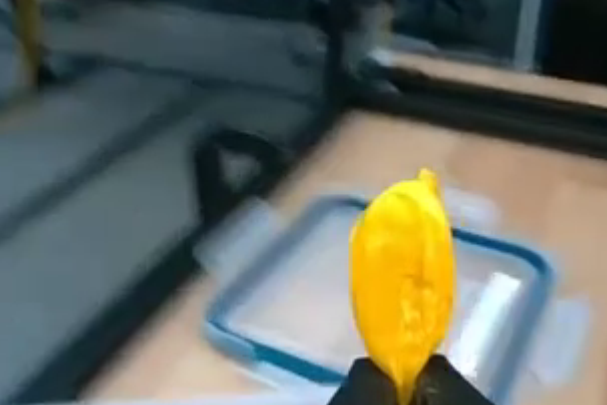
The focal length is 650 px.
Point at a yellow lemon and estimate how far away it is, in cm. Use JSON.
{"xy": [401, 235], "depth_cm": 9.4}
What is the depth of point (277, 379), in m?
0.331
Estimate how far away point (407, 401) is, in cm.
9.0
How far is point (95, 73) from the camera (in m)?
2.908
